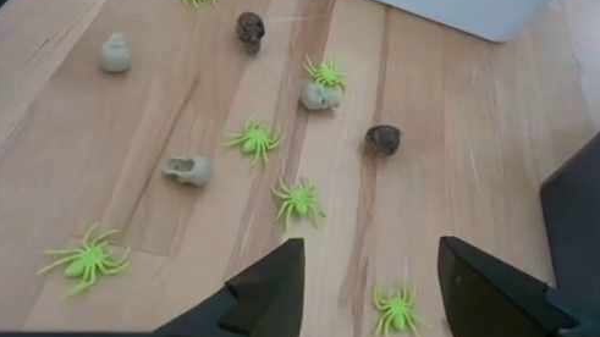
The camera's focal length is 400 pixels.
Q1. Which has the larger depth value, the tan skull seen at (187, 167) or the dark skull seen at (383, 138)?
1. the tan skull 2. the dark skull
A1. 2.

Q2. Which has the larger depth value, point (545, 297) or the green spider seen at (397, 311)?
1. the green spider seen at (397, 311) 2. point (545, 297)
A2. 1.

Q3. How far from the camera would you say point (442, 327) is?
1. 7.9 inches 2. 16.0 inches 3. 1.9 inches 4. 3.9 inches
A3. 1.

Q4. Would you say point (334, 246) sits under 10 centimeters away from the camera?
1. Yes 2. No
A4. 2.

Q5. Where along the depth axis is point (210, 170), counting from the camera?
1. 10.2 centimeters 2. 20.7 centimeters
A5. 2.

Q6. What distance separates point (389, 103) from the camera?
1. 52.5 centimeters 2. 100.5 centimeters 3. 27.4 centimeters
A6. 3.

